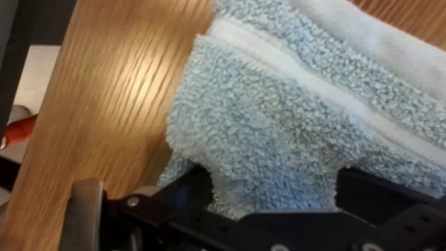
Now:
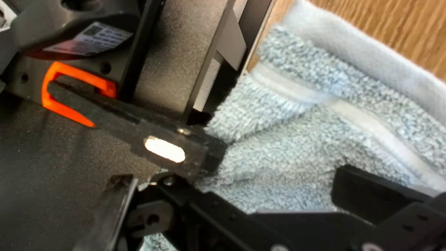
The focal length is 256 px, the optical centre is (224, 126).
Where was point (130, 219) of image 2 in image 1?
on the gripper
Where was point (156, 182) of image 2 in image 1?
on the gripper
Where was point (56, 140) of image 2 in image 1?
out of view
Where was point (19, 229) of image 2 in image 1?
out of view
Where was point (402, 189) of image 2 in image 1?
on the gripper
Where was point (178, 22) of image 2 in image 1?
out of view
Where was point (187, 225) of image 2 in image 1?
on the gripper
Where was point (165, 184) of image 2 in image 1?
on the gripper
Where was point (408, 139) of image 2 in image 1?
out of view
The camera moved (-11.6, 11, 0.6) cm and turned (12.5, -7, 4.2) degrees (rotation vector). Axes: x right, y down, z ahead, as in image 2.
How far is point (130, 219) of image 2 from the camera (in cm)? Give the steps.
In image 1: it moves with the camera, so can't triangulate
Estimated depth ≈ 9.4 cm
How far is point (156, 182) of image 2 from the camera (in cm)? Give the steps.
In image 1: it moves with the camera, so can't triangulate
Estimated depth ≈ 11.3 cm
